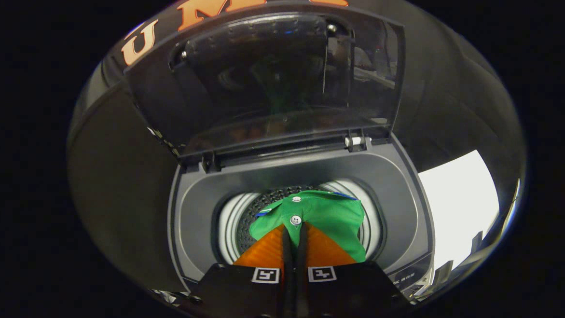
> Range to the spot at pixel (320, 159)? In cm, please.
21cm
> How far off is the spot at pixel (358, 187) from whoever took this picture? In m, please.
0.25m
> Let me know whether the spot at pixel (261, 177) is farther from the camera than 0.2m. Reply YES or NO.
YES
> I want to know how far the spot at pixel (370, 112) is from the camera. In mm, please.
189mm
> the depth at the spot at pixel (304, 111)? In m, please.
0.19m
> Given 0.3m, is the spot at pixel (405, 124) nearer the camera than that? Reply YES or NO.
NO
